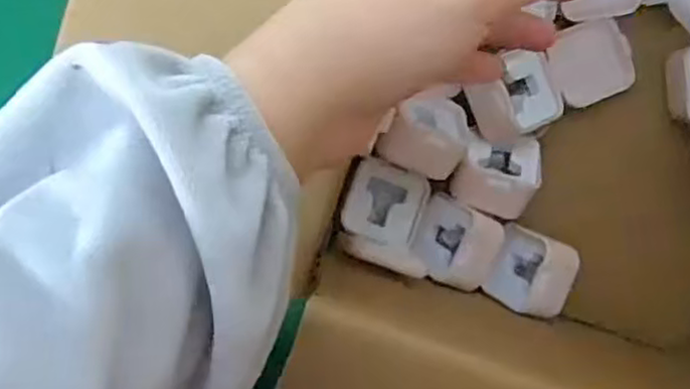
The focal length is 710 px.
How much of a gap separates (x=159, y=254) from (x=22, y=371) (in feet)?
0.14

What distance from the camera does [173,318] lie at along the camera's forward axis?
18.7 cm

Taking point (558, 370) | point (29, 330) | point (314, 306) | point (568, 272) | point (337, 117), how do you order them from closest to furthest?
1. point (29, 330)
2. point (337, 117)
3. point (314, 306)
4. point (568, 272)
5. point (558, 370)

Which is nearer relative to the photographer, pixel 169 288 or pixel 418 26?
pixel 169 288

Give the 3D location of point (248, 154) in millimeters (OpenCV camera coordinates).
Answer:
(-26, -11, 190)

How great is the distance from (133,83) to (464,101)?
34.6 centimetres

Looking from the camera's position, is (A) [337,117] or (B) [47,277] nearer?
(B) [47,277]

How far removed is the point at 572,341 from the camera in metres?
0.54

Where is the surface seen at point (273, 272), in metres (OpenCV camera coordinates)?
(-0.020, 0.022, 0.199)

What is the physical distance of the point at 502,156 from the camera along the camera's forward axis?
1.651ft

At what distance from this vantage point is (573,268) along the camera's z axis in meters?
0.49

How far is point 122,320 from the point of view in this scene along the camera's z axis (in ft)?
0.56

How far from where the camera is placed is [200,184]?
0.17 metres

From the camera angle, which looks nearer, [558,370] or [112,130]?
[112,130]

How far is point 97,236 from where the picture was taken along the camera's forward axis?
0.17m

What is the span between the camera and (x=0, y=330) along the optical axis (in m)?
0.16

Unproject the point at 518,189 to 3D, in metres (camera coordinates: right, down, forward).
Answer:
(0.116, -0.003, 0.476)

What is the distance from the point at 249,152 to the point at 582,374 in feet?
1.41

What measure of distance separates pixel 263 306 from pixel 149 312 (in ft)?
0.10

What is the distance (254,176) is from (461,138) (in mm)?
304

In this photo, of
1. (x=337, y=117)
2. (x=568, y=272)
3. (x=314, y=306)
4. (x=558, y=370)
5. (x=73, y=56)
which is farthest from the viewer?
(x=558, y=370)

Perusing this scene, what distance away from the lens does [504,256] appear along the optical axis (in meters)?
0.50

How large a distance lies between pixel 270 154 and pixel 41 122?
0.06 metres
